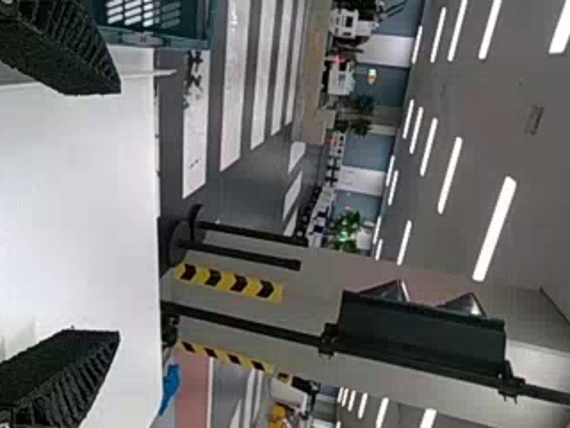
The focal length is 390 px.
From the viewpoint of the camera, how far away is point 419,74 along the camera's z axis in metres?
11.66

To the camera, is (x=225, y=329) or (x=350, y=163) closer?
(x=225, y=329)

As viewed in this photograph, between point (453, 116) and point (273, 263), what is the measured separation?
560.5cm

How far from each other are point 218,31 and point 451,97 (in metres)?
5.71

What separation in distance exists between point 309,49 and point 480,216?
3.93 meters

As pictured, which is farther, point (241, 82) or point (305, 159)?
point (305, 159)

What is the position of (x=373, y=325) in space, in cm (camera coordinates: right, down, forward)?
(39.9, 50.8, 178.2)

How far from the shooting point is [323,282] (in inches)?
111.74

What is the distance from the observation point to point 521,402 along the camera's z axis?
99.72 inches

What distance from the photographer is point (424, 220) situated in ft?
24.64

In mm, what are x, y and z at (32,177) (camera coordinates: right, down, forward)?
(-295, -43, 435)

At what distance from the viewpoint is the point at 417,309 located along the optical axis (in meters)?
1.77

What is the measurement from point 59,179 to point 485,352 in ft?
5.91

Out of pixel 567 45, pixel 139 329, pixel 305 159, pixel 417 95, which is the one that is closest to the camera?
pixel 139 329

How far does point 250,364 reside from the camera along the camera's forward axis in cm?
287.2

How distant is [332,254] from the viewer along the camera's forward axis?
10.767 feet

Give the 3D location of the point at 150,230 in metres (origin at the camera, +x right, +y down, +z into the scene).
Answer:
(-0.260, 0.033, 0.734)

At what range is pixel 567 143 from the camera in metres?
3.07

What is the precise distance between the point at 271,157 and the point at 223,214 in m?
1.96

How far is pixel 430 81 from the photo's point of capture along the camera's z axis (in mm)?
9750

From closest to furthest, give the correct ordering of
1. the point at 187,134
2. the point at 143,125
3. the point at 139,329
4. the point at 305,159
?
the point at 143,125 → the point at 139,329 → the point at 187,134 → the point at 305,159

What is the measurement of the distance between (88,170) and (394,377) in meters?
2.63

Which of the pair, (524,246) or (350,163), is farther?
(350,163)
